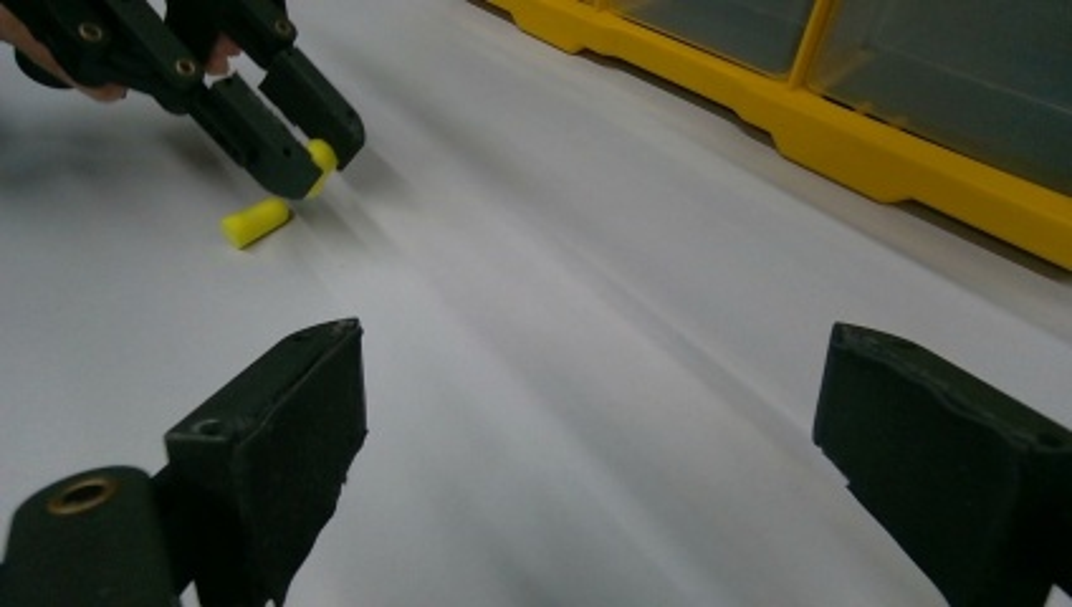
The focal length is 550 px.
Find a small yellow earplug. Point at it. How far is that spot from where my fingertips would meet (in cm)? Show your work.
Where the fingertips would meet: at (579, 335), depth: about 11.2 cm
Small yellow earplug: at (254, 221), depth: about 21.1 cm
Forward = object depth - fingertip depth = 21.1 - 11.2 = 9.9 cm
Right of the fingertips: about -11.7 cm
Down from the fingertips: about -3.8 cm
Straight-line distance = sqrt(forward^2 + right^2 + down^2) = sqrt(9.9^2 + (-11.7)^2 + (-3.8)^2) = 15.8 cm
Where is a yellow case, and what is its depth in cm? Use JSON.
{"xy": [873, 158], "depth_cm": 22.3}
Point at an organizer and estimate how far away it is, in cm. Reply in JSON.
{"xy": [906, 94], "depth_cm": 21.6}
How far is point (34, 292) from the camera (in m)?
0.202
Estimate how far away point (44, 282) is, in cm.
20.6
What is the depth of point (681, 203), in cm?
23.1
